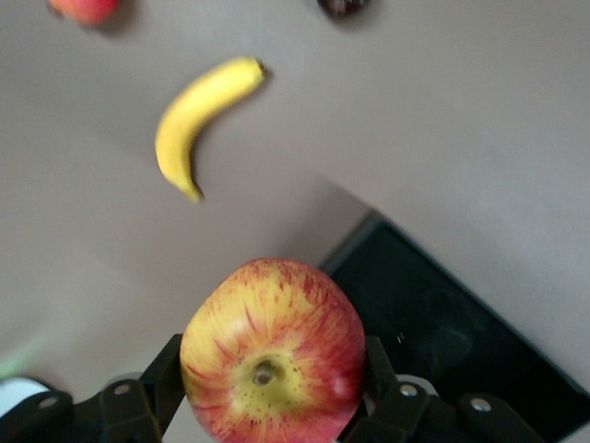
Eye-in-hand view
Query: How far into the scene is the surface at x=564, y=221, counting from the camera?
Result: The surface at x=564, y=221 sits about 42.7 cm away.
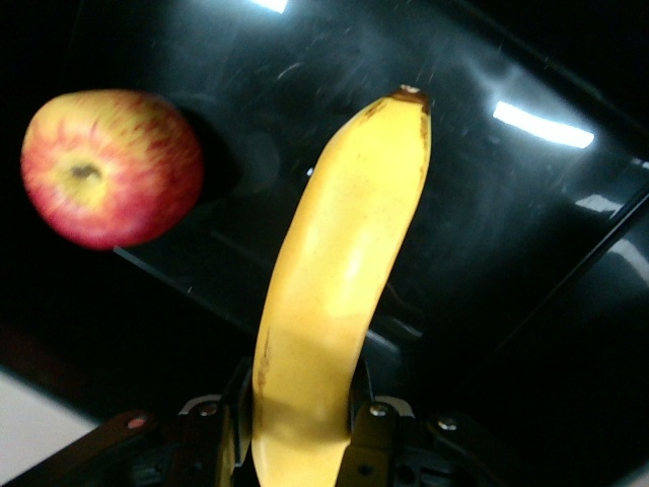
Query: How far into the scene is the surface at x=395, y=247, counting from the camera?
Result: The surface at x=395, y=247 sits about 12.7 cm away.
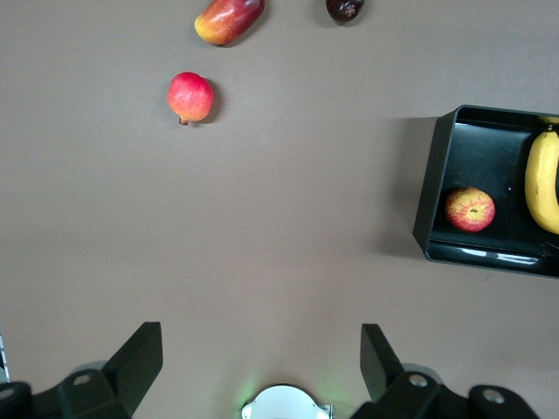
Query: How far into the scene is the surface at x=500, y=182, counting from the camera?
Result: The surface at x=500, y=182 sits about 59.9 cm away.
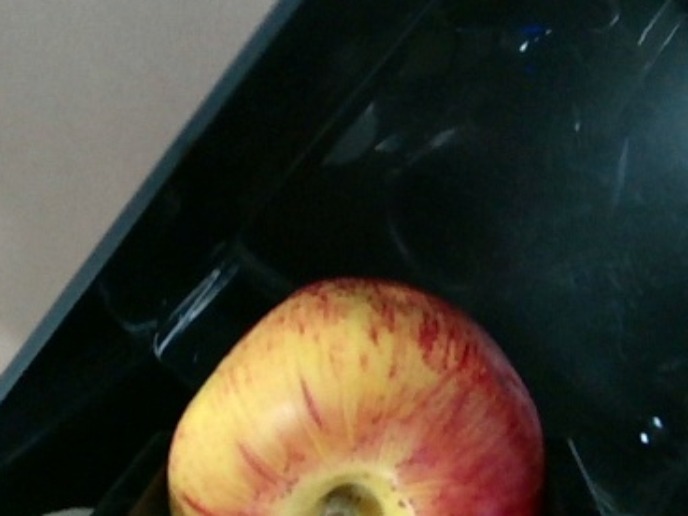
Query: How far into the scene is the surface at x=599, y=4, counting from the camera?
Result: The surface at x=599, y=4 sits about 20.2 cm away.
